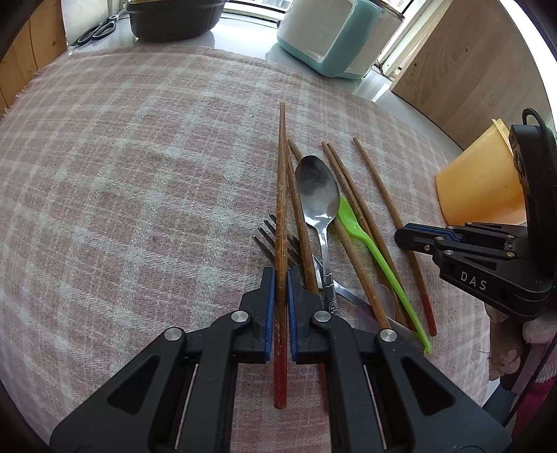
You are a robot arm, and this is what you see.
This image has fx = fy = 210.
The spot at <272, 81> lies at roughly 20.8cm from the camera.
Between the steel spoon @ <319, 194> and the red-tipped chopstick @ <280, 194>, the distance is 2.8cm.
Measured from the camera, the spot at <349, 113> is 23.0cm away.
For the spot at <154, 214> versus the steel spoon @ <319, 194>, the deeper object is the steel spoon @ <319, 194>.
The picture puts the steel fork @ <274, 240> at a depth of 13.9cm.
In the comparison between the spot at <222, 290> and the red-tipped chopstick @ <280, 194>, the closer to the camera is the spot at <222, 290>.
